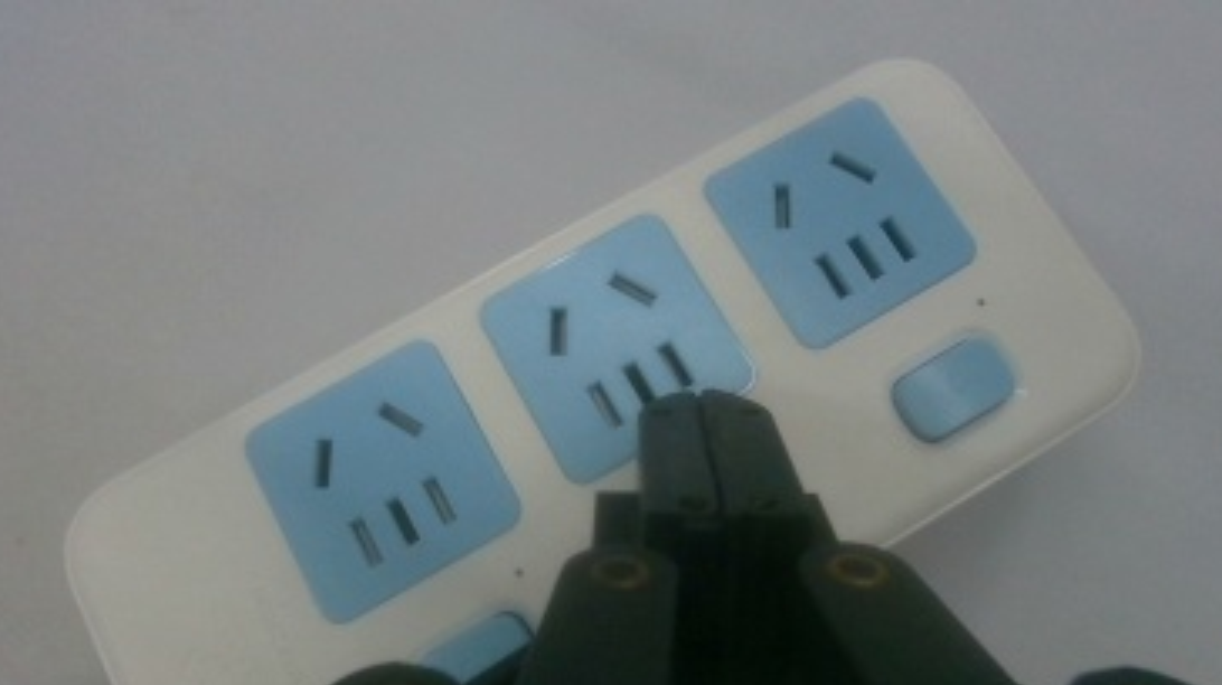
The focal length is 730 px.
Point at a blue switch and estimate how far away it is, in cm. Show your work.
Position in the image: (951, 391)
Opposite edges: (904, 418), (1002, 359)
Size in the image = √((1002 - 904)² + (418 - 359)²) = 114 px
Physical size ≈ 1.8 cm
Depth = focal length · physical size / size in the image = 730 · 1.8 / 114 = 11.5 cm
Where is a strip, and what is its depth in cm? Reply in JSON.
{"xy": [260, 505], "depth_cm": 11.2}
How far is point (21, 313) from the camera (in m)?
0.151
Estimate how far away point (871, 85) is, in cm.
12.5
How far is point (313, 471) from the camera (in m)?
0.112
